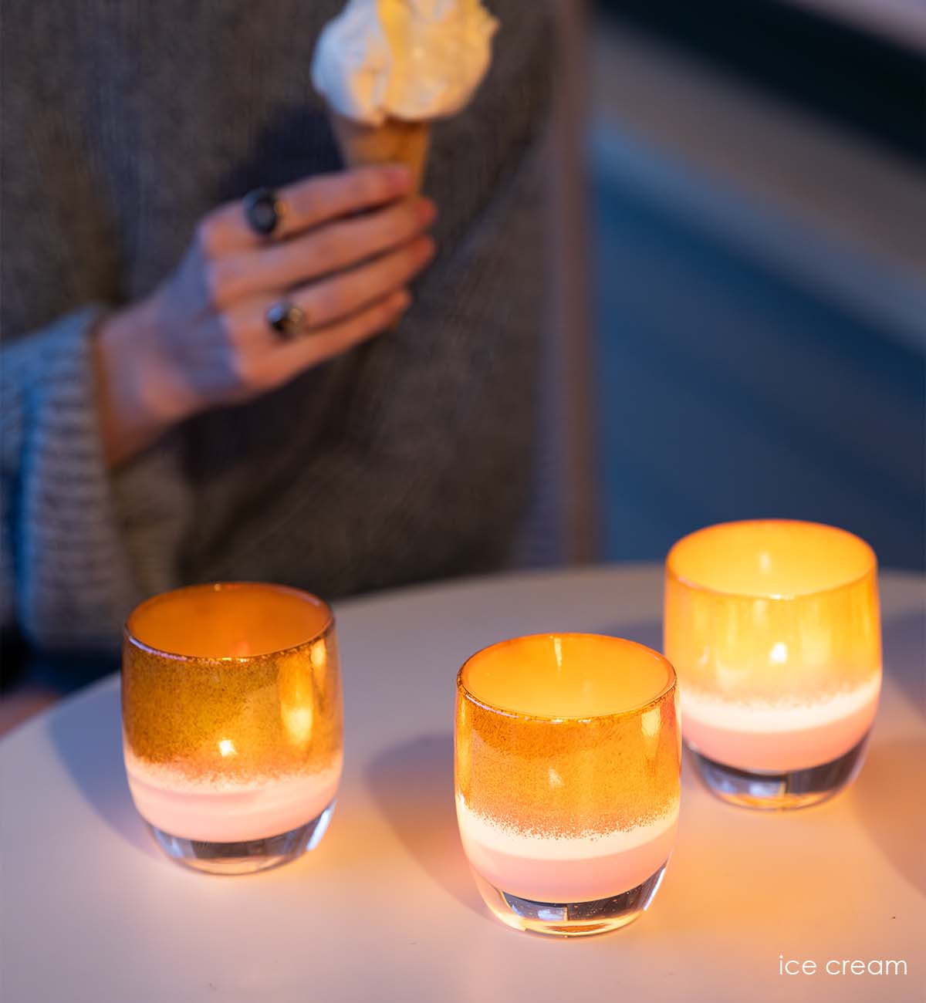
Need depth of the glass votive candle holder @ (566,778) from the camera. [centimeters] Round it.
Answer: 61 cm
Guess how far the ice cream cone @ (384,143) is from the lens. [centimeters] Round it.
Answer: 87 cm
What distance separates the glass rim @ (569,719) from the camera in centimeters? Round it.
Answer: 61 cm
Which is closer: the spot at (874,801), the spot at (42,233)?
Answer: the spot at (874,801)
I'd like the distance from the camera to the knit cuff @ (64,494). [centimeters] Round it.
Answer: 91 cm
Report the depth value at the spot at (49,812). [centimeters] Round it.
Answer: 71 cm
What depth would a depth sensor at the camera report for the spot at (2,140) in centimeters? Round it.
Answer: 98 cm
